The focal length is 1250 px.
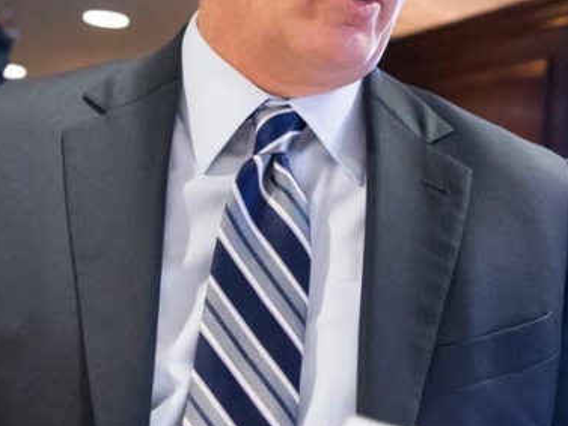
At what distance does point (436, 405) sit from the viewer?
41.2 inches

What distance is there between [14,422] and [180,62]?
1.20ft

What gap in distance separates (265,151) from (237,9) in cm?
14

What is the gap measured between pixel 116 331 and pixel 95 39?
5.76 metres

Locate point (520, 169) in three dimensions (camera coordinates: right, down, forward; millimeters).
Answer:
(227, -42, 1187)

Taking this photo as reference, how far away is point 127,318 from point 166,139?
18 centimetres

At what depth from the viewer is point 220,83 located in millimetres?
1134

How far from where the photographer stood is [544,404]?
1092mm

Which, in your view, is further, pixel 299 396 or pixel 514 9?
pixel 514 9

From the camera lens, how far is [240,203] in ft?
3.46

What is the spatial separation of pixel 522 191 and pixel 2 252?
0.47m

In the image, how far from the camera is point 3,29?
529cm

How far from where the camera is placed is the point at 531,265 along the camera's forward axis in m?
1.13

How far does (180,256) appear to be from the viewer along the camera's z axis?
3.50 feet

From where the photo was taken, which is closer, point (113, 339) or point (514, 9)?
point (113, 339)

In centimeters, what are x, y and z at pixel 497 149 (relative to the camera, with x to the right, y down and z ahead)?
(21, -6, 120)

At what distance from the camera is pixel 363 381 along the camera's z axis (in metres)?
1.02

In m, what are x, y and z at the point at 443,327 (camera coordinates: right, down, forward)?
(0.14, 0.10, 1.07)

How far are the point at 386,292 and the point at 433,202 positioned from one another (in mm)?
112

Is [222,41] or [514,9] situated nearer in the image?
[222,41]

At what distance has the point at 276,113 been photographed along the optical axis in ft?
3.63
